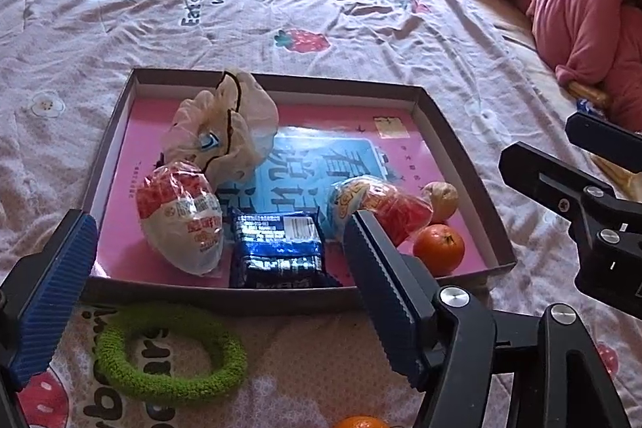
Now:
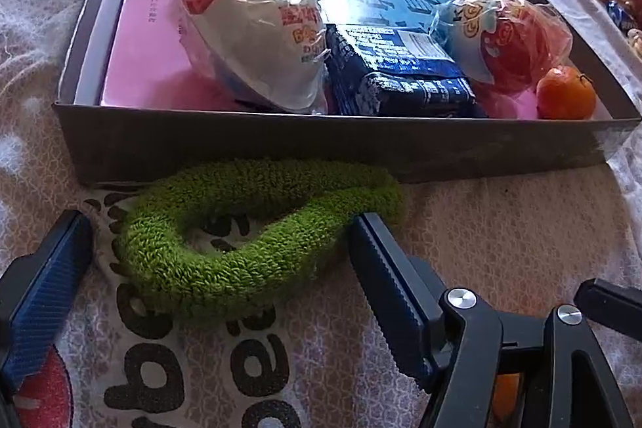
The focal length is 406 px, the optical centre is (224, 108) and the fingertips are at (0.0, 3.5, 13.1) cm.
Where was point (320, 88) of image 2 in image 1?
[220, 259]
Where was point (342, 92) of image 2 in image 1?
[236, 260]
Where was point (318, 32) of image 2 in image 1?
[211, 233]
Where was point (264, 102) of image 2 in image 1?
[182, 270]
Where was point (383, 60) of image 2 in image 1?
[261, 244]
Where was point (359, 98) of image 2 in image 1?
[241, 268]
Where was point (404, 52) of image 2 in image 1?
[280, 236]
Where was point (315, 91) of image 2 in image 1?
[215, 263]
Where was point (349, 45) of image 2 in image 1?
[241, 232]
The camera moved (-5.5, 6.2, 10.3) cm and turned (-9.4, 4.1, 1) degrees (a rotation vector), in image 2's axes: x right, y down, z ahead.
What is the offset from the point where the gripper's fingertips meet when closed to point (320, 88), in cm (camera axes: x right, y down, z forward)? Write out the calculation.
In image 1: (220, 259)
Lens distortion: small
Without the rotation = (220, 259) rotated by (9.4, -4.1, -1) degrees = (194, 188)
Disparity in x = 194 - 320 = -126 px
Pixels from centre = 194 - 224 = -30 px
Depth = (focal length * move right - pixels from centre * move ahead) / disparity = (406 * (-5.5) - (-30) * 10.3) / (-126) = (-2233 - (-309)) / (-126) = -1924 / (-126) = 15.3 cm
Right of the camera = (x - centre x) * depth / focal length = (320 - 224) * 15.3 / 406 = 3.6 cm
Down from the camera = (y - centre y) * depth / focal length = (88 - 108) * 15.3 / 406 = -0.8 cm
From the fingertips = (right, down, depth) - fingertips = (3.6, -0.8, 15.3) - (0.0, 3.5, 13.1) = (3.6, -4.3, 2.2) cm
Between the fingers? no
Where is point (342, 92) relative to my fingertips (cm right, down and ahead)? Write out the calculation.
In image 1: (236, 260)
Lens distortion: small
Without the rotation = (236, 260) rotated by (9.4, -4.1, -1) degrees = (209, 188)
Disparity in x = 209 - 342 = -133 px
Pixels from centre = 209 - 224 = -15 px
Depth = (focal length * move right - pixels from centre * move ahead) / disparity = (406 * (-5.5) - (-15) * 10.3) / (-133) = (-2233 - (-154.5)) / (-133) = -2078.5 / (-133) = 15.6 cm
Right of the camera: about 4.7 cm
Down from the camera: about -0.6 cm
From the fingertips = (right, down, depth) - fingertips = (4.7, -0.6, 15.6) - (0.0, 3.5, 13.1) = (4.7, -4.1, 2.5) cm
Between the fingers? no
